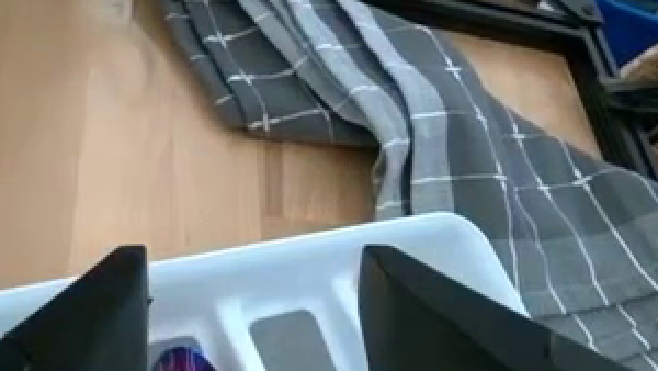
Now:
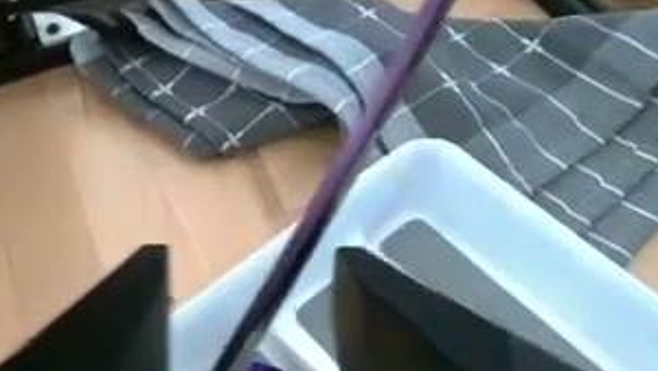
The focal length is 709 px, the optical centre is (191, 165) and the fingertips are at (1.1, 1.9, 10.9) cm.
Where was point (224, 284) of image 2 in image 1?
[203, 261]
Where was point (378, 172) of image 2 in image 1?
[402, 226]
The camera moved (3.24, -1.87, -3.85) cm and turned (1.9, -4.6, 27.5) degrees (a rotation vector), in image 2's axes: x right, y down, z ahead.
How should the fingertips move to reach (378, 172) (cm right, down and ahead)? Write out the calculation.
In image 1: (402, 226)
Lens distortion: small
Corrected for the turn = (402, 226) rotated by (-1.9, 4.6, -27.5) degrees = (474, 130)
Disparity in x = 474 - 378 = 96 px
Pixels from centre = 474 - 191 = 283 px
Depth = (focal length · move right - pixels from centre · move ahead) / disparity = (709 · 3.24 - 283 · (-3.85)) / 96 = (2297.16 - (-1089.55)) / 96 = 3386.71 / 96 = 35.3 cm
Right of the camera = (x - centre x) · depth / focal length = (378 - 191) · 35.3 / 709 = 9.3 cm
Down from the camera = (y - centre y) · depth / focal length = (172 - 165) · 35.3 / 709 = 0.3 cm
Offset = (right, down, depth) - fingertips = (9.3, 0.3, 35.3) - (1.1, 1.9, 10.9) = (8.2, -1.6, 24.4) cm
Would closing now pinch that exact spot? no
